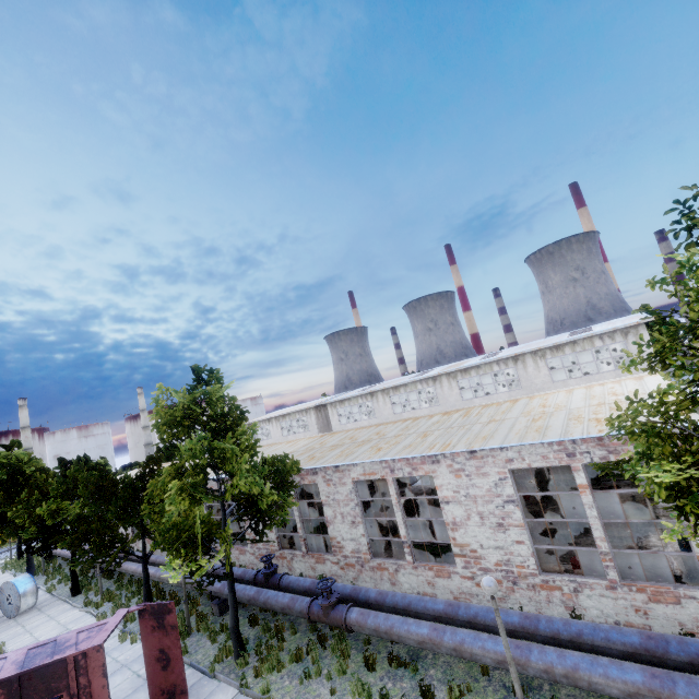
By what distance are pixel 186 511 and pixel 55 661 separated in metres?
4.37

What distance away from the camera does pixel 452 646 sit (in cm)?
856

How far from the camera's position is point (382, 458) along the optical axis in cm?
1352

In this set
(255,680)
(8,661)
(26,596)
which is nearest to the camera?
(8,661)

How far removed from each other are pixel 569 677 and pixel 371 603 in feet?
19.0

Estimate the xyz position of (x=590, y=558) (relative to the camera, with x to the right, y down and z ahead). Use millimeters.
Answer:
(7343, 6377, 10656)

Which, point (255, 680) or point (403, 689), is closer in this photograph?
point (403, 689)

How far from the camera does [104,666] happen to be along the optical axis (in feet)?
28.1

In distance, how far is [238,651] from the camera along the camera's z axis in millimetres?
11445

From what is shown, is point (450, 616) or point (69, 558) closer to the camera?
point (450, 616)

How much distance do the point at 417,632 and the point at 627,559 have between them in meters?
8.05

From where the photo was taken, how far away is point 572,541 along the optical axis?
1376cm

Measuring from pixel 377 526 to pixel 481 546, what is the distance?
32.8 feet

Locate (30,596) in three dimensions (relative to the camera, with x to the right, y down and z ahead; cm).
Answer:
(-1875, 1452, 2052)

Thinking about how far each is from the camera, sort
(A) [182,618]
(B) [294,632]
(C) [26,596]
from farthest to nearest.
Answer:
(C) [26,596], (A) [182,618], (B) [294,632]

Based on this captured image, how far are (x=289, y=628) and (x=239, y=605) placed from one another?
3.96 metres

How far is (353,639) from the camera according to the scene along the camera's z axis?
11.4 meters

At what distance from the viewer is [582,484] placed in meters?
9.67

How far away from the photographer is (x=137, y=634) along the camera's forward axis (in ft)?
48.6

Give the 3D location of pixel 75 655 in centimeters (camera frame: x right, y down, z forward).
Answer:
(-668, 749, 854)

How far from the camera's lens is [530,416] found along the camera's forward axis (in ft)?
41.9

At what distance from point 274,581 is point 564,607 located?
10273 mm

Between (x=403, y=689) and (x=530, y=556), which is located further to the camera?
(x=530, y=556)
